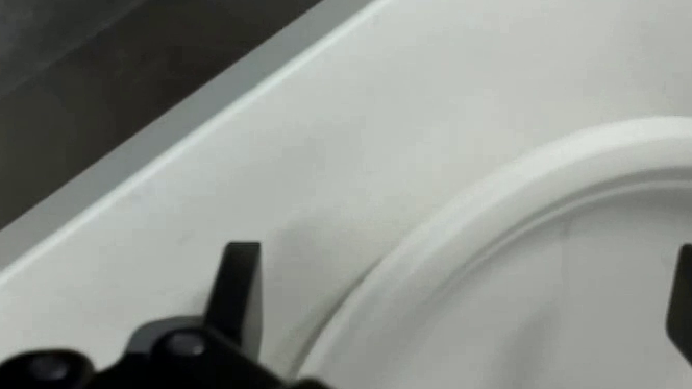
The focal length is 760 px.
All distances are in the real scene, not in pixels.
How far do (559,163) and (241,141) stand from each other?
0.076 m

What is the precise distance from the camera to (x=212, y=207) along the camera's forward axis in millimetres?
170

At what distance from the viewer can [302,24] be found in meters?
0.182

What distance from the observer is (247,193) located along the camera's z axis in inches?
6.79

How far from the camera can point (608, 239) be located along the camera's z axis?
21.2cm

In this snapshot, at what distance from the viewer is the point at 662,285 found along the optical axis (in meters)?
0.224

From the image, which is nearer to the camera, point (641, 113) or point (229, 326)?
point (229, 326)

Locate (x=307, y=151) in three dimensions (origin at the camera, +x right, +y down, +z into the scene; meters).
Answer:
(-0.009, -0.010, 0.176)

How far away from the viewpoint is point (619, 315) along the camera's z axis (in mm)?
221

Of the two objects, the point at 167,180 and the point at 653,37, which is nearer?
the point at 167,180

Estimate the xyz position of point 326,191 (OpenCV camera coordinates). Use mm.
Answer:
(-5, -1, 180)

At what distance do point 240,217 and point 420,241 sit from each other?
0.142 feet

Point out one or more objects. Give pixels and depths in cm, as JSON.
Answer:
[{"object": "plate", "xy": [618, 282], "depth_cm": 21.7}, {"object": "counter", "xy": [317, 157], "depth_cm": 17.7}]

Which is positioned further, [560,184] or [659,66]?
[659,66]

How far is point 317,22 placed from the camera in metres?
0.179

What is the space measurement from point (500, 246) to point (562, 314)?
0.035m

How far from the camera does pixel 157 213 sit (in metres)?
0.166

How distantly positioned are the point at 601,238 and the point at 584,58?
0.049m
